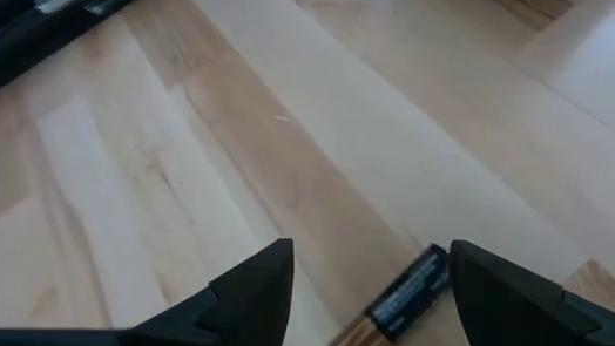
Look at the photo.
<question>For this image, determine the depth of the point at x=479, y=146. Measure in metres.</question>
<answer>Somewhere near 0.147 m.</answer>
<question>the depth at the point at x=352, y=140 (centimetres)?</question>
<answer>The depth is 16.7 cm.</answer>
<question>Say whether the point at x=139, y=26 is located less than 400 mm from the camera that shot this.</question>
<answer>Yes</answer>
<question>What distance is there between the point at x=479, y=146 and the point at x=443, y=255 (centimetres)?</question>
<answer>I get 5.3 cm.</answer>
